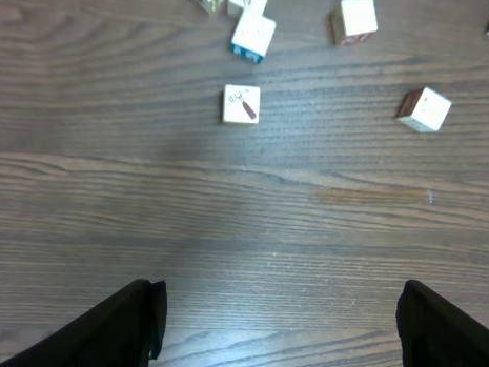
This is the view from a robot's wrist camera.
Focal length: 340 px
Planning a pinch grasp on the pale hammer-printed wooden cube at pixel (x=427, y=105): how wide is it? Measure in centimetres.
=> 4.1 cm
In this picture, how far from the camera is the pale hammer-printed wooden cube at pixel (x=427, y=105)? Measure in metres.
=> 0.312 m
